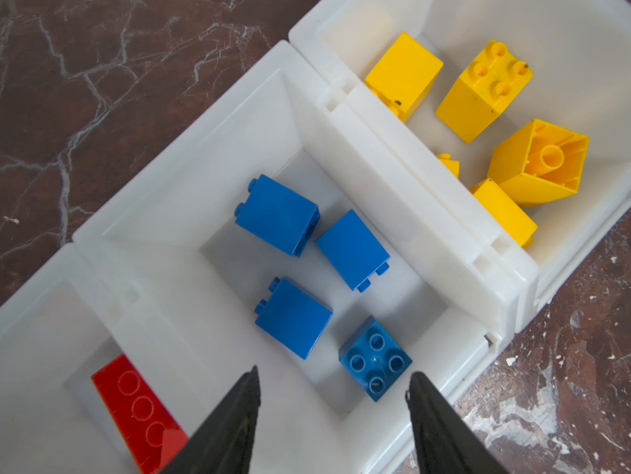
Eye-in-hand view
Query: Scanning the photo from left to right, which object comes up first: the blue lego at pixel x=276, y=214 or the blue brick at pixel x=376, y=361? Answer in JSON.
Result: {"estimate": "the blue lego"}
Query: Would the blue brick at pixel x=376, y=361 have to shift right in the image to move horizontally toward the blue lego at pixel x=276, y=214? Answer in JSON.
Result: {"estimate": "no"}
Query: If the white bin at pixel x=617, y=84 were shoved to the left across the picture, would it head toward the edge or the middle? Answer in JSON.
Result: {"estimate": "the middle"}
